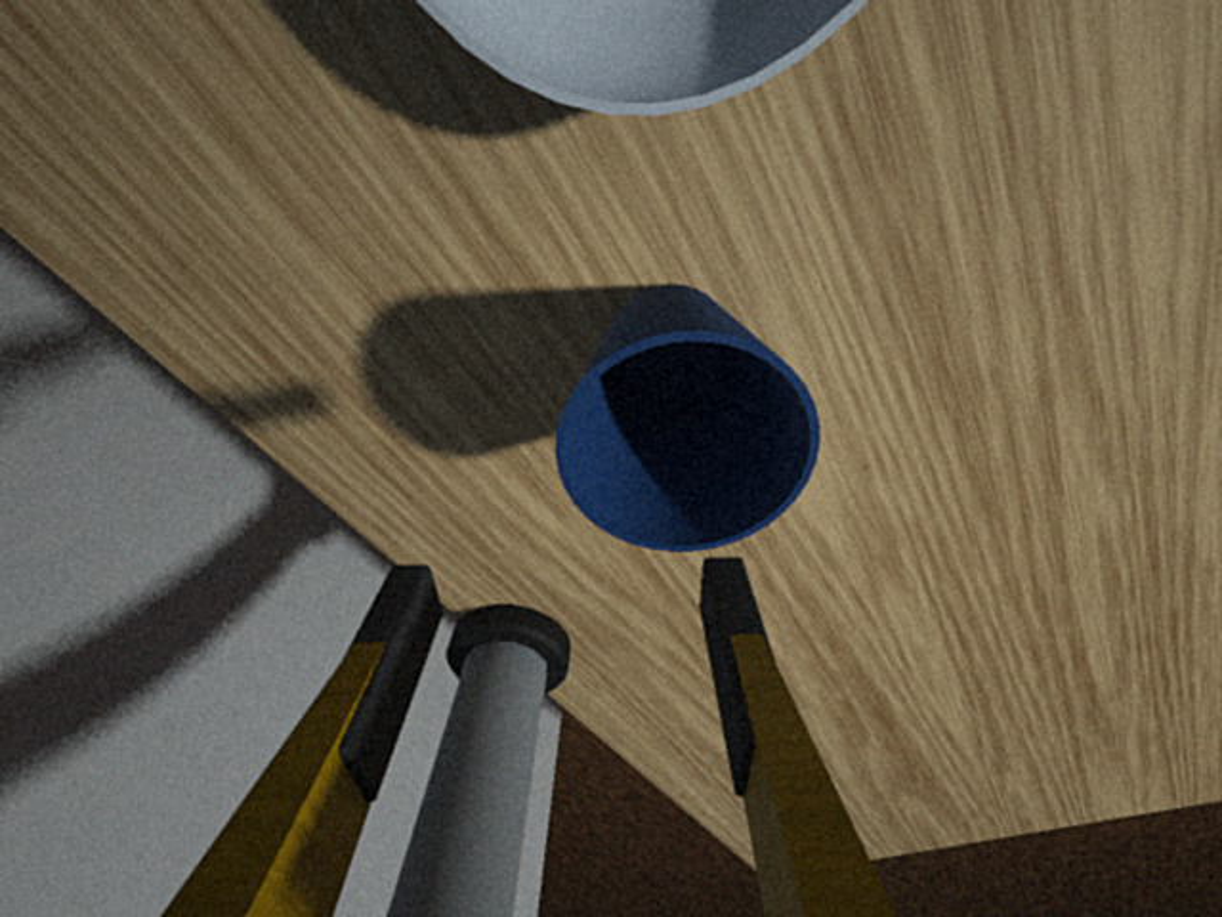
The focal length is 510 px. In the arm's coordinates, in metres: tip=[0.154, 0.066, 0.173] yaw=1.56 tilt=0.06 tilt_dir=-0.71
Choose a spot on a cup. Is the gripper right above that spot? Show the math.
Cup: at (684, 426)
Spot straight below the gripper: (597, 377)
Gap right in the picture ≈ 0.039 m
Gap up in the picture ≈ -0.034 m
Picture right, in the arm's axes = (cos(yaw), sin(yaw)) = (cos(1.56), sin(1.56)) = (0.011, 1.000)
Picture up, in the arm's axes = (-sin(yaw), cos(yaw)) = (-1.000, 0.011)
Move = gap right × picture right + gap up × picture up = 0.039 × (0.011, 1.000) + (-0.034) × (-1.000, 0.011) = (0.034, 0.039) m
Goal = tip + move = (0.154, 0.066) + (0.034, 0.039) = (0.188, 0.105) m
Distance to move = √(0.034² + 0.039²) = 0.052 m
Lined up (within 0.02 m)? 0.052 ≥ 0.02, so no
